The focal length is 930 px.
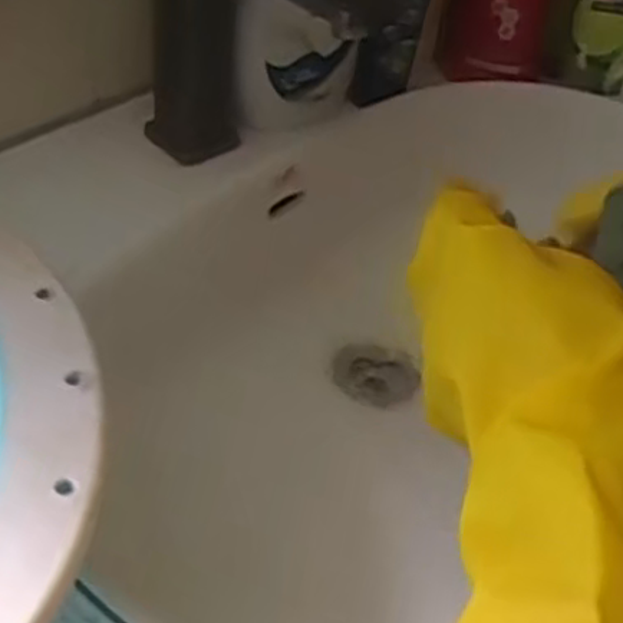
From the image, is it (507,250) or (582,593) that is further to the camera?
(507,250)

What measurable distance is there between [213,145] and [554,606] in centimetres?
47.0

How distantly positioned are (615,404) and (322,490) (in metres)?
0.297

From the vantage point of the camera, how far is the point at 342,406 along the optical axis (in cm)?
58.4

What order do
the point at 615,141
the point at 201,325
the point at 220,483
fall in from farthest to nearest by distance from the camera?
the point at 615,141
the point at 201,325
the point at 220,483

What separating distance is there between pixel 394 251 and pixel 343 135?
0.296 feet

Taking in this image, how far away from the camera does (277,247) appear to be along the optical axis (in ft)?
2.082

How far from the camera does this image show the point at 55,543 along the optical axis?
31.4 centimetres

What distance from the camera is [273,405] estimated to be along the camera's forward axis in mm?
576

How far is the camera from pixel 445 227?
12.88 inches

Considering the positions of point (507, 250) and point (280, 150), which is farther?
point (280, 150)

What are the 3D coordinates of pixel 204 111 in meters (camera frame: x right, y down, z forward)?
(-0.071, -0.134, 0.619)

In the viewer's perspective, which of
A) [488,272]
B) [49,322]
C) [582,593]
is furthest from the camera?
[49,322]

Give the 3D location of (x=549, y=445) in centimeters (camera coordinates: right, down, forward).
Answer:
(6.7, 3.8, 26.1)

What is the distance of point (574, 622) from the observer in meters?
0.215

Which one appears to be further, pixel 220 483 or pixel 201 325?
pixel 201 325

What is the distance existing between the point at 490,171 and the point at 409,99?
0.264ft

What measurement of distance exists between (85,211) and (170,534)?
0.206 metres

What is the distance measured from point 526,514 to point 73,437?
17.0cm

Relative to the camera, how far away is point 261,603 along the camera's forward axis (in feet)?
1.754

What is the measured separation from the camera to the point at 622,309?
30.3 centimetres

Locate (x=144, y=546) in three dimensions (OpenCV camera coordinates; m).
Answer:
(-0.094, 0.133, 0.536)

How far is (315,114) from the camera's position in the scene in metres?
0.643
